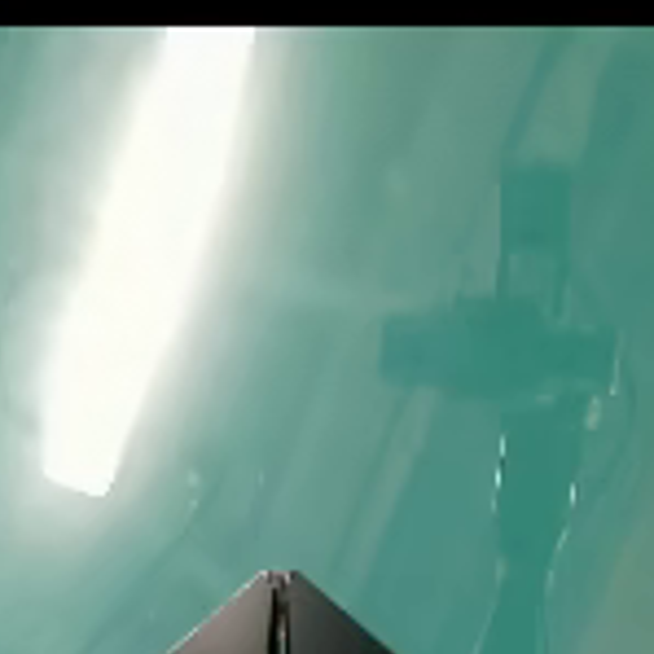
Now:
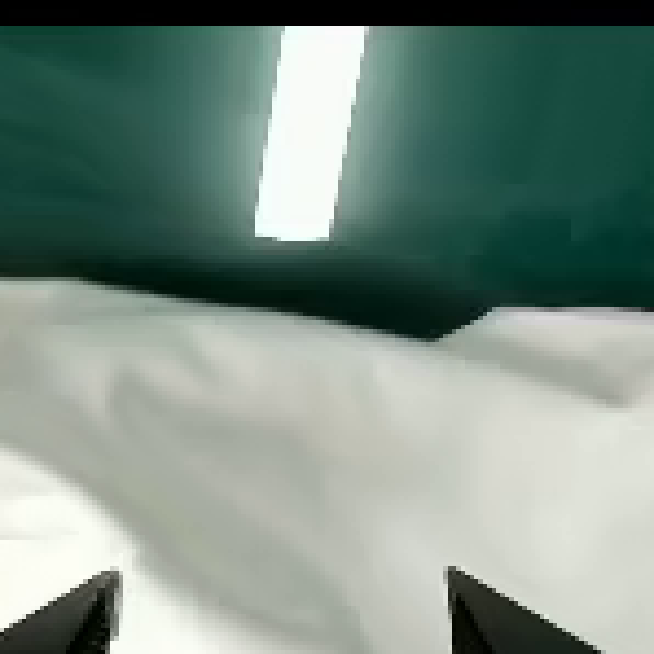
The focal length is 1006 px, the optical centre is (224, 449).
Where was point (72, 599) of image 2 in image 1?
on the gripper
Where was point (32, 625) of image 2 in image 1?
on the gripper
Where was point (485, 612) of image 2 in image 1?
on the gripper
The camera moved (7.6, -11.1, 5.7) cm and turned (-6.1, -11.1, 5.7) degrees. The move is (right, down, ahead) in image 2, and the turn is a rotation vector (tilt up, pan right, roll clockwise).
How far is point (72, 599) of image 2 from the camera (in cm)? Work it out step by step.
Same point in image 1: it moves with the camera, so can't triangulate
Depth by eye ≈ 15.4 cm
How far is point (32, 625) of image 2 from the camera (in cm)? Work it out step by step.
Same point in image 1: it moves with the camera, so can't triangulate
Depth by eye ≈ 14.2 cm
